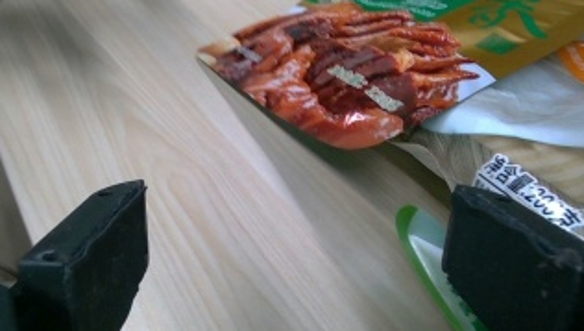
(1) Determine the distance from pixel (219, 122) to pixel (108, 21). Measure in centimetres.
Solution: 14.5 centimetres.
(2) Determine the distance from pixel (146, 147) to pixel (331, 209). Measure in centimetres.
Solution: 10.4 centimetres.
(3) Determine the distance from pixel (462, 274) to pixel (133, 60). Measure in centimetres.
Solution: 23.8 centimetres.
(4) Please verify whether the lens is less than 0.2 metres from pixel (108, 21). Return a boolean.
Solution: False
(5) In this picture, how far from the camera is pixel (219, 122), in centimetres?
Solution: 21.9 centimetres.
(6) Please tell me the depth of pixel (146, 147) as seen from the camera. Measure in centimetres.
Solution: 21.1 centimetres.
